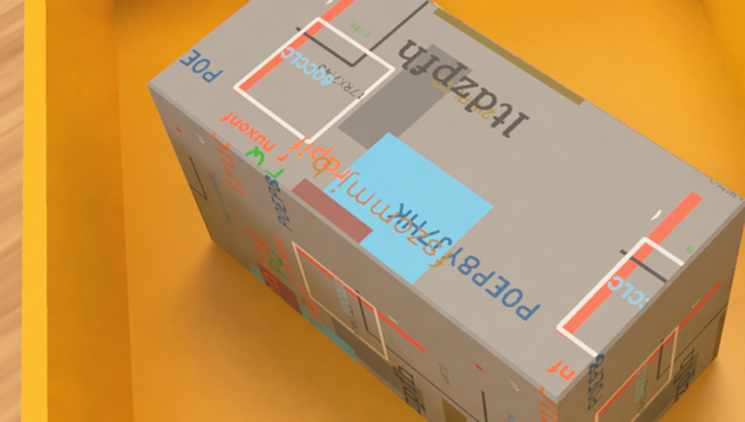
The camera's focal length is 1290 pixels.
Estimate the true distance between pixel [425, 344] and pixel [742, 398].
Answer: 0.093 m
How far back from the lens is pixel [425, 344]?
Answer: 0.298 m
What's the camera-distance offset of pixel [57, 150] beyond pixel [617, 278]?
Answer: 0.053 m
I'd like to know the distance between pixel [57, 150] and pixel [257, 239].
Answer: 0.057 m
camera to pixel [318, 389] distance pls
Answer: 0.351 m
